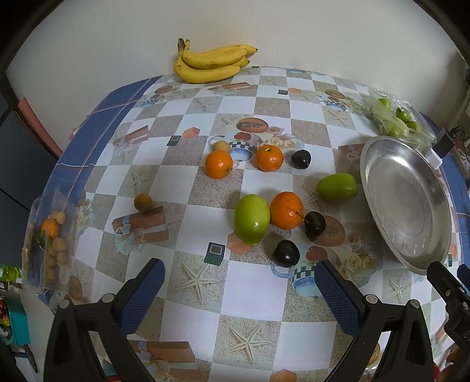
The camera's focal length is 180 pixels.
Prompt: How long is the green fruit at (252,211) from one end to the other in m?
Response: roughly 0.054 metres

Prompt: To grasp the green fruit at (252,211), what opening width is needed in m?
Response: roughly 0.036 metres

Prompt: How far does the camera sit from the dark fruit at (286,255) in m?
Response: roughly 0.174 metres

